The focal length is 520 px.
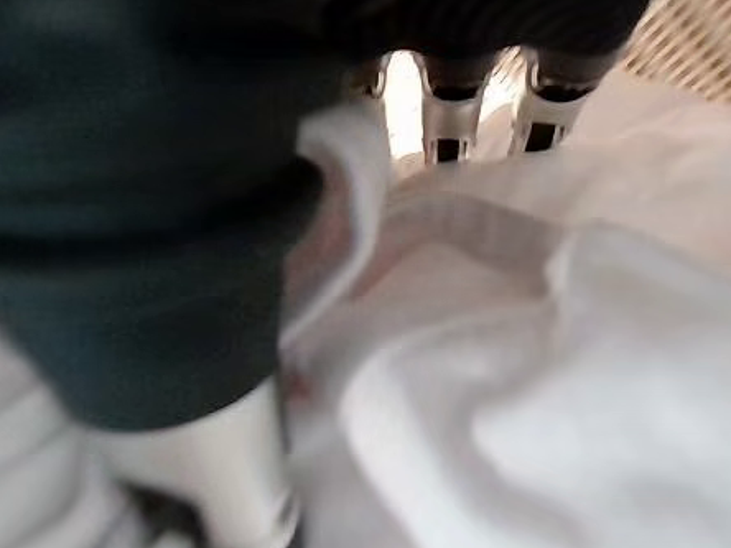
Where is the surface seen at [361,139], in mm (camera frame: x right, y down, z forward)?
(-1, -20, 81)

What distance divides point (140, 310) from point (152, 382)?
0.015 meters

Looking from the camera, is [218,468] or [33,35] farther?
[218,468]

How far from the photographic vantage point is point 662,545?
0.082 meters

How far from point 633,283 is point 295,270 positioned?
60mm

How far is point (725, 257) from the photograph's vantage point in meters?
0.145

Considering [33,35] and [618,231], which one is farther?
[618,231]

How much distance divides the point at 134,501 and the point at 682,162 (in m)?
0.167

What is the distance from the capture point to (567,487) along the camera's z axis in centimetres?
8.5

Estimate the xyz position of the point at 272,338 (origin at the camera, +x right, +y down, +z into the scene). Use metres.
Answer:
(-0.014, 0.010, 0.080)

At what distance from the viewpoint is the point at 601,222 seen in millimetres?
100

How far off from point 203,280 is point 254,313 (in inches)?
0.51

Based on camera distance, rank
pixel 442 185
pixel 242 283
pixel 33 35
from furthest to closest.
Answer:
pixel 442 185
pixel 242 283
pixel 33 35

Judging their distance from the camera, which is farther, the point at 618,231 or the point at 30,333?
the point at 618,231

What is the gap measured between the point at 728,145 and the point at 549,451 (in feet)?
0.446

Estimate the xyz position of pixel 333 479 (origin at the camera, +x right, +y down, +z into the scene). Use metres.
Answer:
(-0.006, 0.040, 0.096)

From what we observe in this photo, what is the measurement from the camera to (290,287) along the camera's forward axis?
8.8 centimetres

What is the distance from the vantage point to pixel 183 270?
2.48 inches

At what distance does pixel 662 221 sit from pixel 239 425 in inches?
5.17

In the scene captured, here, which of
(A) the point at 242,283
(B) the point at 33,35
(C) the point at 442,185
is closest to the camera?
(B) the point at 33,35

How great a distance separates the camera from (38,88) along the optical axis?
50mm

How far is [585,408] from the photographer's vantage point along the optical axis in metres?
0.085

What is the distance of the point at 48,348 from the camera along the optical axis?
0.066 metres
